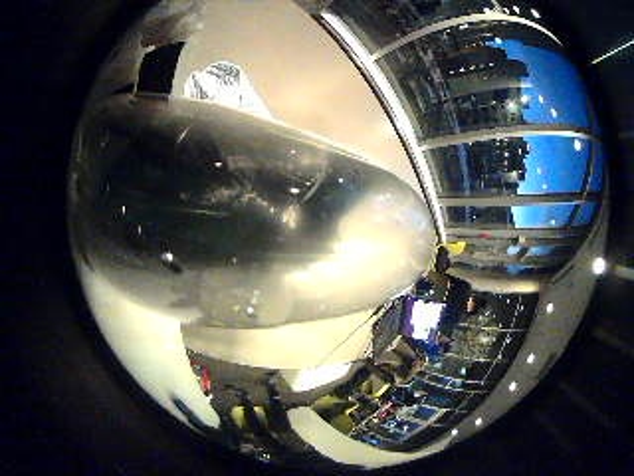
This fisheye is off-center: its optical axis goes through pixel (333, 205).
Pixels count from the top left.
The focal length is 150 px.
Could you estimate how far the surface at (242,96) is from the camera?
6.5 inches.
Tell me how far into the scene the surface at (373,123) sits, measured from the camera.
21.0 inches.
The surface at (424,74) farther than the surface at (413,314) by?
60.4 inches.
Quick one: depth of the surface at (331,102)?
15.4 inches.
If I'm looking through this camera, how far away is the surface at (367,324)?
18.8 inches.
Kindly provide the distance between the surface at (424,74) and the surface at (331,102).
134.7 inches.
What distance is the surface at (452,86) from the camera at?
81.6 inches.
